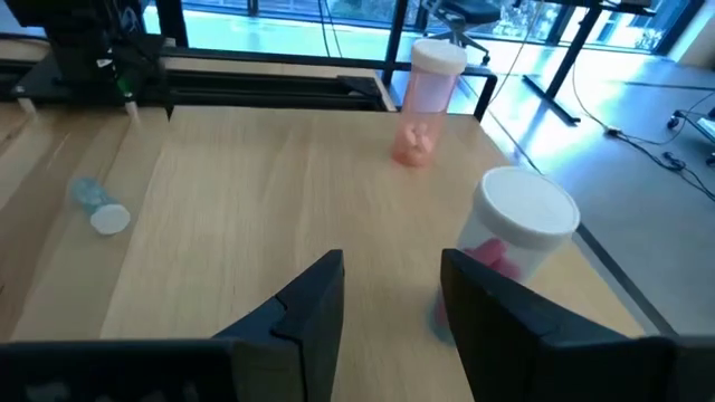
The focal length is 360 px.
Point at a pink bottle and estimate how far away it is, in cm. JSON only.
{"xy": [438, 56], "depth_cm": 16.3}
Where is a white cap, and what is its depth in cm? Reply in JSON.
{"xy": [525, 207], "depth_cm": 9.6}
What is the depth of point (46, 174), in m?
0.347
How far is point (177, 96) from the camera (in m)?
0.461
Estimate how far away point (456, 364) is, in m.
0.121
